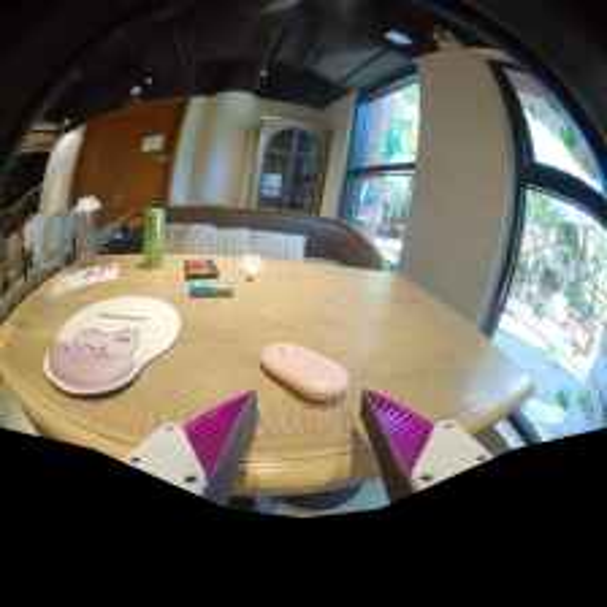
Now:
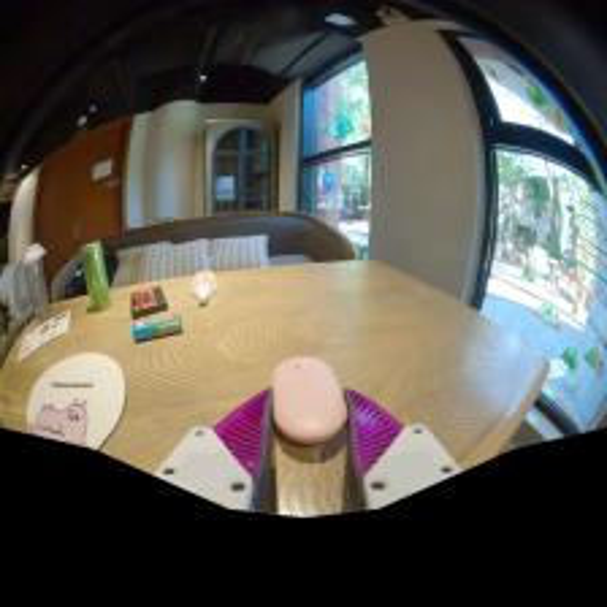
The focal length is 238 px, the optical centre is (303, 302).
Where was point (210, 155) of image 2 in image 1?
[261, 150]
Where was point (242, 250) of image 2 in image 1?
[281, 245]
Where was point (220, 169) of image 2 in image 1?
[269, 165]
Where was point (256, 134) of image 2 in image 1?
[308, 137]
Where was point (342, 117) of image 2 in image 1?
[392, 136]
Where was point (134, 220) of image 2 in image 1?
[178, 199]
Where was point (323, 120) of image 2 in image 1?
[374, 135]
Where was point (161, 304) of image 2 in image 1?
[213, 273]
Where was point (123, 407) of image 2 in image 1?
[176, 338]
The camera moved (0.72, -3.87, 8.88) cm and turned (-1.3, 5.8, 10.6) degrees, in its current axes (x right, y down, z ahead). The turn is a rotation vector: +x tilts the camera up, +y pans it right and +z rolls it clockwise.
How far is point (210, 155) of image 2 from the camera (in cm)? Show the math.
Match in image 1: (261, 150)
Lens distortion: too large to triangulate
Depth ≈ 202.4 cm
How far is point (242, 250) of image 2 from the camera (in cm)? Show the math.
Match in image 1: (281, 245)
Lens distortion: small
With the camera's turn undone = (281, 245) rotated by (1.3, -5.8, -10.6) degrees = (245, 246)
Disparity in y = 246 − 250 = -4 px, too small to triangulate
Depth ≈ 127.2 cm
